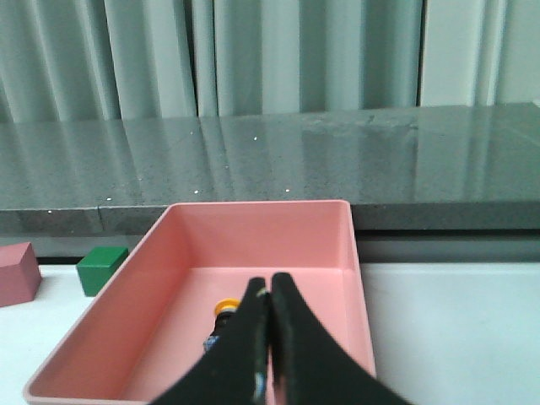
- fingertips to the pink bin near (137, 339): 0.366 meters.
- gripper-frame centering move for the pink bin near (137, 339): 0.138 meters to the left, 0.223 meters down.
